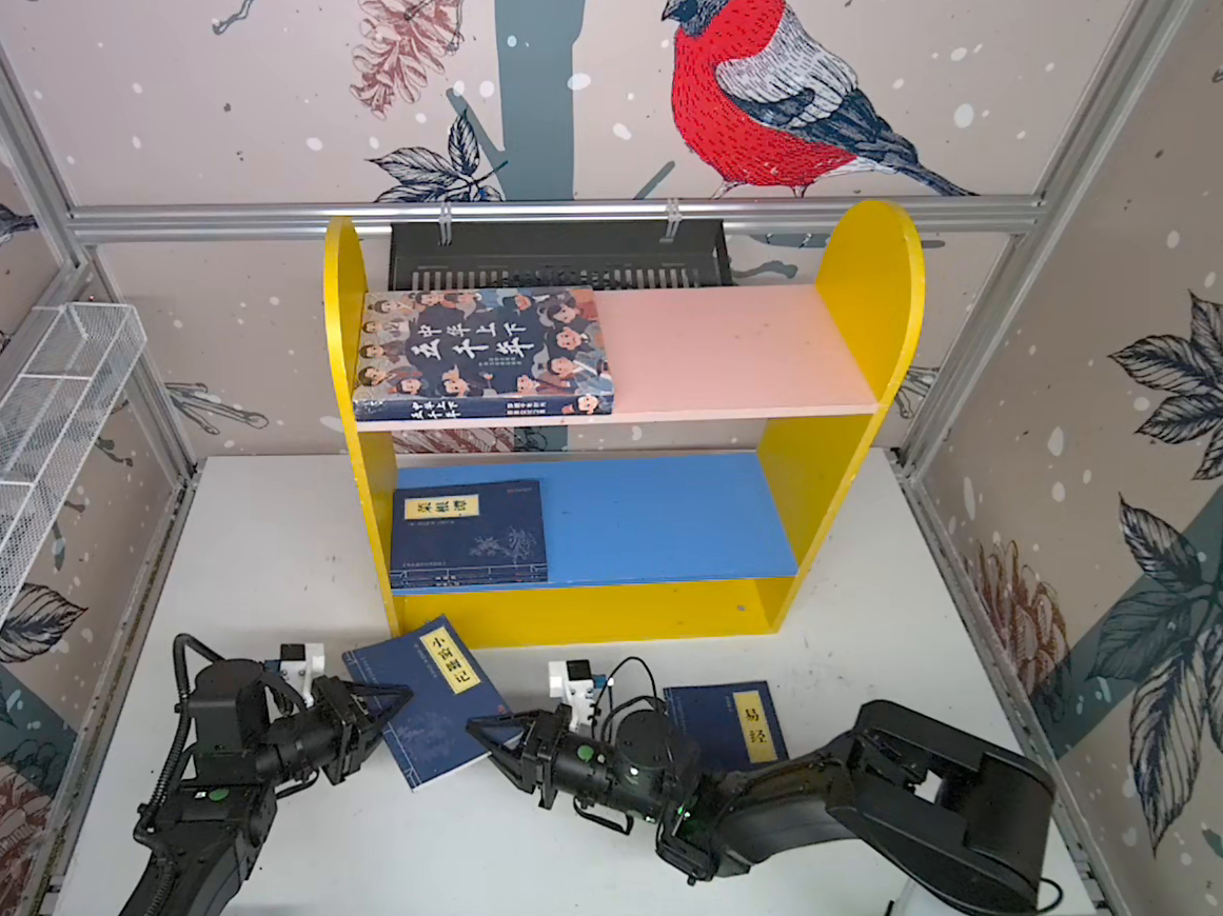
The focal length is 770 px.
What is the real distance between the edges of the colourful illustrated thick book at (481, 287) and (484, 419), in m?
0.172
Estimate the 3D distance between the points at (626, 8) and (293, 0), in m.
0.348
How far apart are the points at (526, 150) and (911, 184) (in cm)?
47.3
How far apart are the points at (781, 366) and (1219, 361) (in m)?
0.392
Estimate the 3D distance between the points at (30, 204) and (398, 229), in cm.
43.2
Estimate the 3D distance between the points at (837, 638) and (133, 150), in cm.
106.6
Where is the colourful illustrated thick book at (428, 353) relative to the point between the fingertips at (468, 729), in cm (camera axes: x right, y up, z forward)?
-3.5, 37.0, -5.8
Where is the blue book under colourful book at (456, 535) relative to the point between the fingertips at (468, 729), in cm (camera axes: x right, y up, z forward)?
-2.2, 19.6, 14.8
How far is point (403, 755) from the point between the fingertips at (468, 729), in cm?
7.0
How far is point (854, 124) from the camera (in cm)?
89.0
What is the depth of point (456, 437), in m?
1.250
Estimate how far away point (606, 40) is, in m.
0.833
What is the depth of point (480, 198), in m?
0.960
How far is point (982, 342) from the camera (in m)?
1.078
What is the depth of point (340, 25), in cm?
81.3
